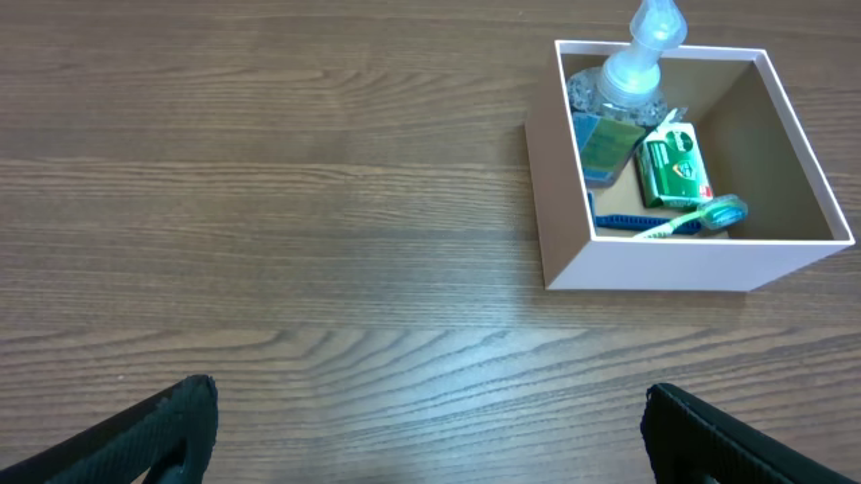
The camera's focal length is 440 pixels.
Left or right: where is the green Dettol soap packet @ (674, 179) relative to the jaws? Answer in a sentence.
The lateral correction needed for the green Dettol soap packet @ (674, 179) is to the right.

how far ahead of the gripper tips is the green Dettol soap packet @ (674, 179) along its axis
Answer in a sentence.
The approach depth from the fingertips to the green Dettol soap packet @ (674, 179) is about 31.5 cm.

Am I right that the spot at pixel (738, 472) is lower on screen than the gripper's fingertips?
Yes.

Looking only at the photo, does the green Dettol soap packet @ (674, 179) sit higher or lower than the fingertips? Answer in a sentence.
In the photo, the green Dettol soap packet @ (674, 179) appears higher than the fingertips.

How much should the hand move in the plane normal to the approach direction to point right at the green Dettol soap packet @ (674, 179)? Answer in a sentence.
The sideways and vertical offset from the gripper's axis to the green Dettol soap packet @ (674, 179) is 22.3 cm right and 5.1 cm down.

